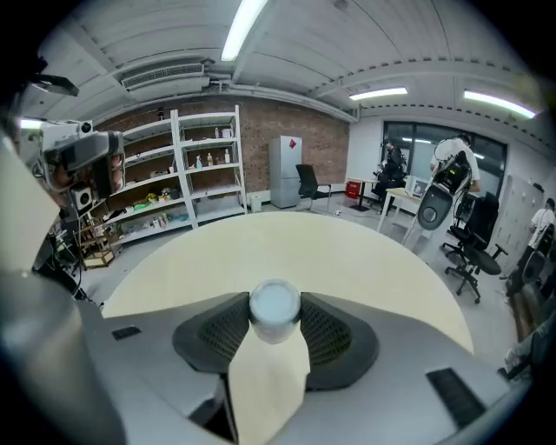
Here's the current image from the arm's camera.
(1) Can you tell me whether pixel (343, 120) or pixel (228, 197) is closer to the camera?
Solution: pixel (228, 197)
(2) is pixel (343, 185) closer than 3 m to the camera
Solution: no
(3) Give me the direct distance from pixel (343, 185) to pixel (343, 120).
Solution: 2.36 m
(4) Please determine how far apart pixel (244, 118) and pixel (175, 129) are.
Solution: 1.52 m
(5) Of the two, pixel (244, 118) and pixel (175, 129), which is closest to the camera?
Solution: pixel (175, 129)
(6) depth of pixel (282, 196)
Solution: 2.92 m
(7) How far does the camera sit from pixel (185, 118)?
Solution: 1.44 m
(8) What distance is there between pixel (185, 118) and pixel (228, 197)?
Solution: 1.77 m
